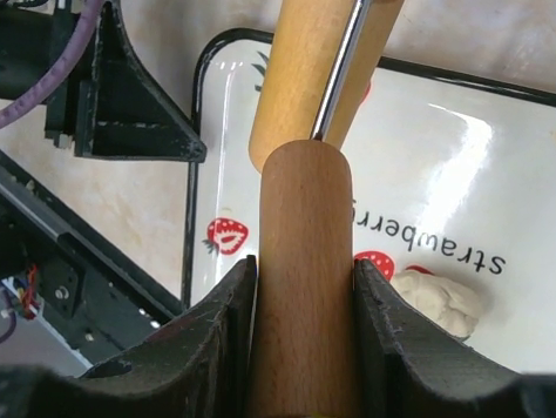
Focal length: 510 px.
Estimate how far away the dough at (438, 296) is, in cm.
29.9
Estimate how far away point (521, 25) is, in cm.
26.3
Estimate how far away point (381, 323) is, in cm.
9.4
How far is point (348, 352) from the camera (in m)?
0.113
